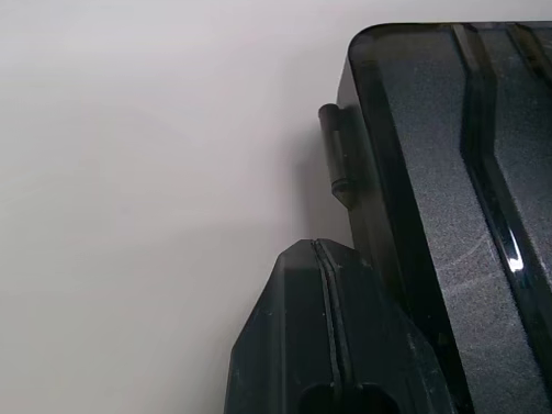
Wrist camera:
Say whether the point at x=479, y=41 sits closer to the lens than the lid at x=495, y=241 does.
nope

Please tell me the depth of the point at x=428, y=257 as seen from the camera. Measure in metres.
0.079 m

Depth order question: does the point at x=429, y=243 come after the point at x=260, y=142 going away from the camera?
nope

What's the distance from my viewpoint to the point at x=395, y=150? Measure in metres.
0.092 m

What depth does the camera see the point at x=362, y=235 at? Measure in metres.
0.096 m

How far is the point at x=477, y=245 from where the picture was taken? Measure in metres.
0.080 m

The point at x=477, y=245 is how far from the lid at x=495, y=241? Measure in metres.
0.004 m

